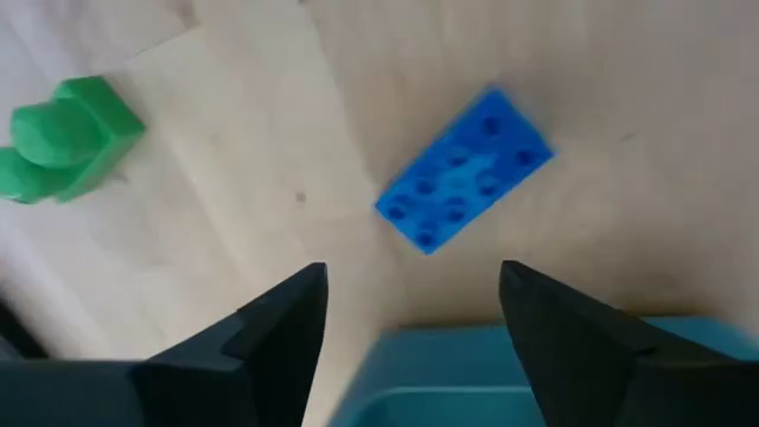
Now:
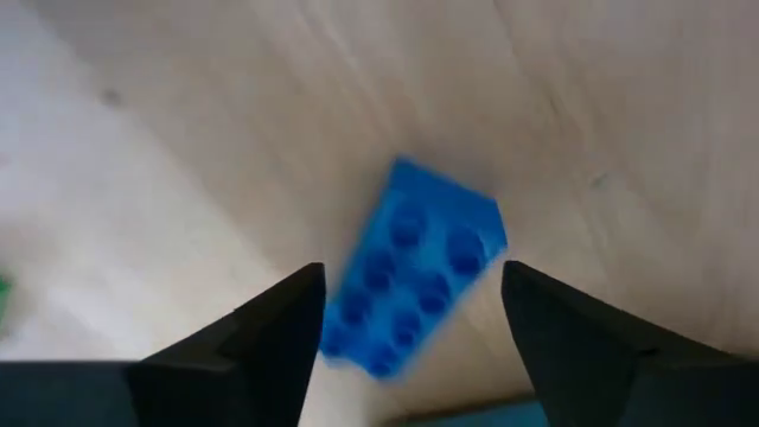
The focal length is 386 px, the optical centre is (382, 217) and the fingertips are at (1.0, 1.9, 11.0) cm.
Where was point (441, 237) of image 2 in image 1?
[503, 145]
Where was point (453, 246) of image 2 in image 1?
[513, 150]
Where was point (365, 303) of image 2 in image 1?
[435, 179]
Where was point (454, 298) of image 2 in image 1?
[509, 186]
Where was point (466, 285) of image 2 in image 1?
[518, 176]
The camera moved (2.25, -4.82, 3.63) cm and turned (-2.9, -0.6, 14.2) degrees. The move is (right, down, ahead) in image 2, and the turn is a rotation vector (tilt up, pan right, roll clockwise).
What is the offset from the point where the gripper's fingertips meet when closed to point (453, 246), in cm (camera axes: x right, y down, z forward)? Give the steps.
Same point in image 1: (513, 150)
Lens distortion: small
Corrected for the turn = (513, 150) rotated by (2.9, 0.6, -14.2) degrees = (496, 98)
Shift in y = 98 - 246 = -148 px
Pixels from centre = 98 - 217 = -119 px
Depth = (focal length * move down - pixels from centre * move ahead) / shift = (386 * (-4.82) - (-119) * 3.63) / (-148) = (-1860.52 - (-431.97)) / (-148) = -1428.55 / (-148) = 9.7 cm
Right of the camera = (x - centre x) * depth / focal length = (453 - 382) * 9.7 / 386 = 1.8 cm
Down from the camera = (y - centre y) * depth / focal length = (246 - 217) * 9.7 / 386 = 0.7 cm
From the fingertips = (right, down, depth) - fingertips = (1.8, 0.7, 9.7) - (1.0, 1.9, 11.0) = (0.8, -1.2, -1.3) cm
Would the fingertips close on that exact spot? maybe
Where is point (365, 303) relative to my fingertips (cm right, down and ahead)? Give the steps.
Same point in image 1: (435, 179)
Lens distortion: small
Corrected for the turn = (435, 179) rotated by (2.9, 0.6, -14.2) degrees = (426, 147)
Shift in y = 147 - 303 = -156 px
Pixels from centre = 147 - 217 = -70 px
Depth = (focal length * move down - pixels from centre * move ahead) / shift = (386 * (-4.82) - (-70) * 3.63) / (-156) = (-1860.52 - (-254.1)) / (-156) = -1606.42 / (-156) = 10.3 cm
Right of the camera = (x - centre x) * depth / focal length = (365 - 382) * 10.3 / 386 = -0.5 cm
Down from the camera = (y - centre y) * depth / focal length = (303 - 217) * 10.3 / 386 = 2.3 cm
From the fingertips = (right, down, depth) - fingertips = (-0.5, 2.3, 10.3) - (1.0, 1.9, 11.0) = (-1.5, 0.4, -0.7) cm
Would the fingertips close on that exact spot? yes
